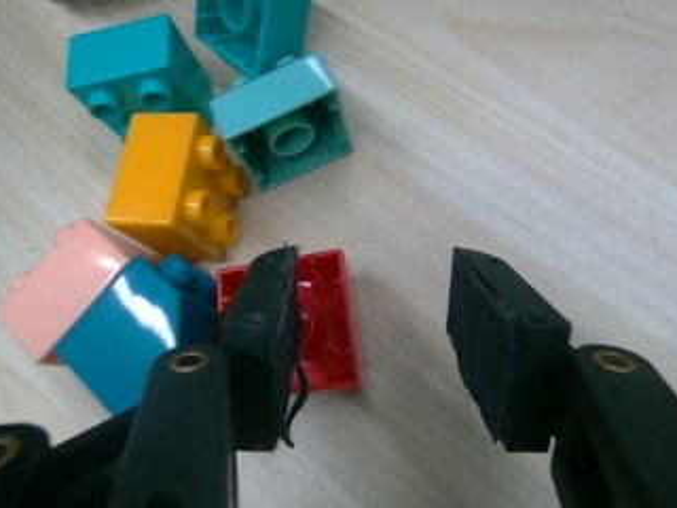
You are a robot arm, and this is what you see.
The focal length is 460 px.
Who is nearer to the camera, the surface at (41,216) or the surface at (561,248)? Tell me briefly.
Closer: the surface at (561,248)
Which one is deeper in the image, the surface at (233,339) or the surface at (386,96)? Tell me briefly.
I think the surface at (386,96).
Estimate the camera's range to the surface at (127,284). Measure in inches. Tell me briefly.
The depth is 4 inches.
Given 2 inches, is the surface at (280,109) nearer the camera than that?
No
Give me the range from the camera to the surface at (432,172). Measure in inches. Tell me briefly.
I'd say 5 inches.
